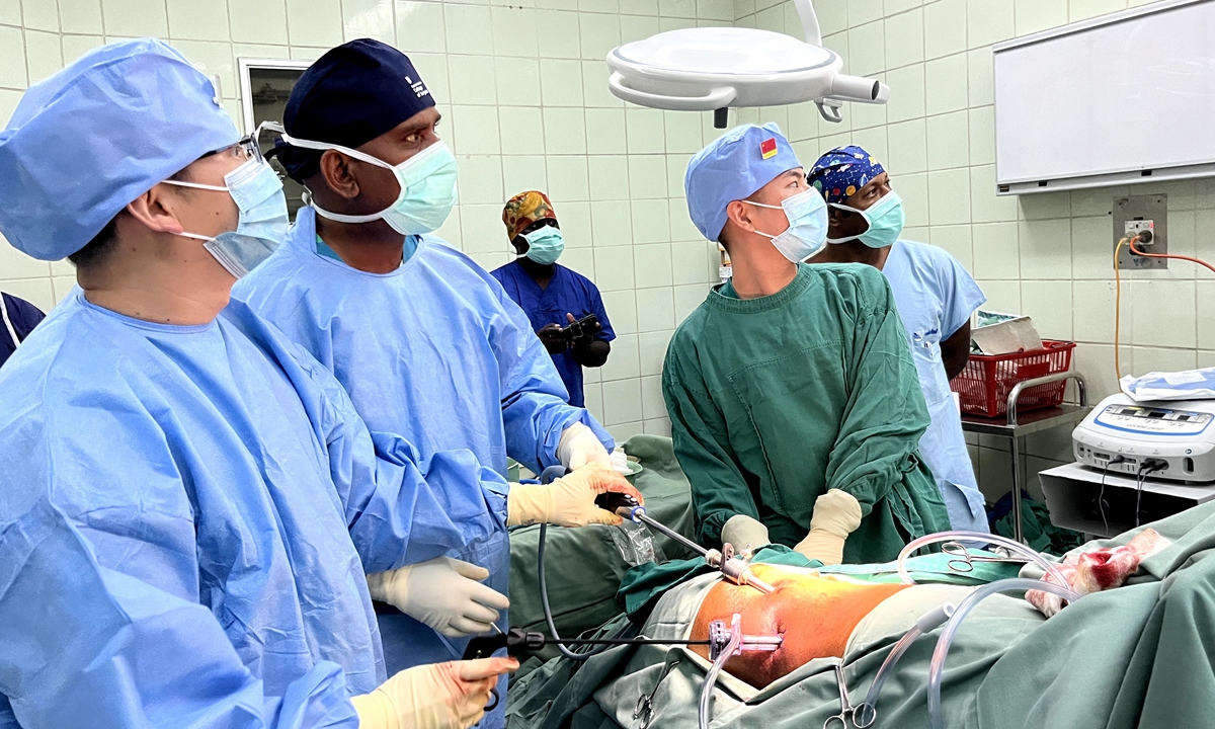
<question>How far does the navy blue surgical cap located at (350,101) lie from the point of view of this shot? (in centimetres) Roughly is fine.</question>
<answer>161 centimetres</answer>
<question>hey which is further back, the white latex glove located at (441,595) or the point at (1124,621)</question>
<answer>the white latex glove located at (441,595)</answer>
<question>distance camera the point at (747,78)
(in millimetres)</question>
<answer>1483 millimetres</answer>
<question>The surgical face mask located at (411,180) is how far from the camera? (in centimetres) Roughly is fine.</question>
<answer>165 centimetres</answer>
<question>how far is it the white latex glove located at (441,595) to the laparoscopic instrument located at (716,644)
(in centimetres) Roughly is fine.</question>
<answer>33 centimetres</answer>
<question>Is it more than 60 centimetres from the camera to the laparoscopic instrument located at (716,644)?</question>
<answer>yep</answer>
